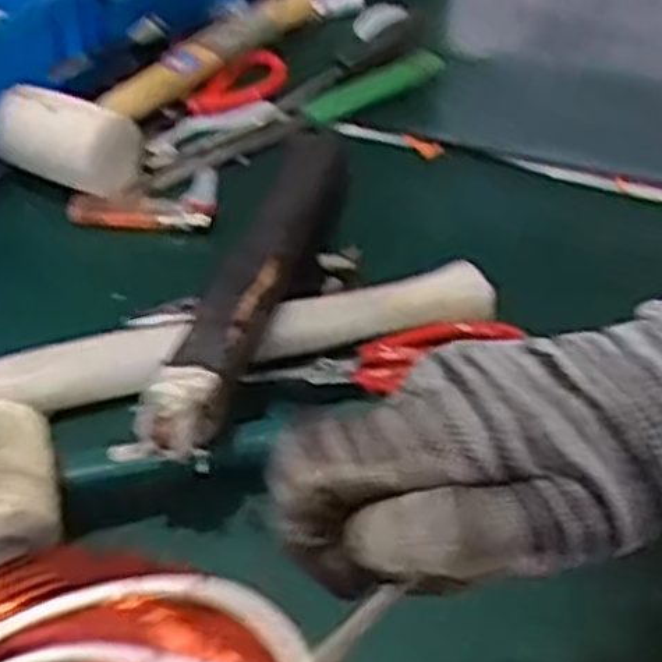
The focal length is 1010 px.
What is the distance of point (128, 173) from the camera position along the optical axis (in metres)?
0.618

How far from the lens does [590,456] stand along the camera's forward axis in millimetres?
246

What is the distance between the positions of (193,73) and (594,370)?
0.511 meters

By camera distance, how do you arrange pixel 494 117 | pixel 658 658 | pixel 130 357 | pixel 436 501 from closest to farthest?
pixel 436 501
pixel 658 658
pixel 130 357
pixel 494 117

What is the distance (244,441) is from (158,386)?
0.049 m

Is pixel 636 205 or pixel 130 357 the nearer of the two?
pixel 130 357

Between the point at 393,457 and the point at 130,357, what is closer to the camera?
the point at 393,457

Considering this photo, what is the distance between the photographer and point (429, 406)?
257 mm

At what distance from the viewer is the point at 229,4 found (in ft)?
2.781

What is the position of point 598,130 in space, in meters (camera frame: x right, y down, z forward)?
(0.215, -0.161, 0.813)

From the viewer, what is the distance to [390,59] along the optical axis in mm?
739

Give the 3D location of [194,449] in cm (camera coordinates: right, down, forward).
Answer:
(-5.6, 4.9, 41.8)

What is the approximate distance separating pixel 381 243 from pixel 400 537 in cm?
45.1

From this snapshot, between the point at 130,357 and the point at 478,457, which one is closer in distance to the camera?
the point at 478,457

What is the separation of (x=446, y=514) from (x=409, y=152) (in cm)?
44.9

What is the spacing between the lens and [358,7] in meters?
0.816

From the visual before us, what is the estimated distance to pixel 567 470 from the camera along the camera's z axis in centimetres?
24.6

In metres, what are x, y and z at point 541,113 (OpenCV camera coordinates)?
(0.161, -0.166, 0.776)

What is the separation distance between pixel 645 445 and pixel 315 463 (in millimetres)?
83

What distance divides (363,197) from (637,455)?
43.2 centimetres

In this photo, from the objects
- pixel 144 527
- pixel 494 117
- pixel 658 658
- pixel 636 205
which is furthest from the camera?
pixel 494 117

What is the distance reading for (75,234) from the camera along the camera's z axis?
2.029 ft

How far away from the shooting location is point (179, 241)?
0.599 meters
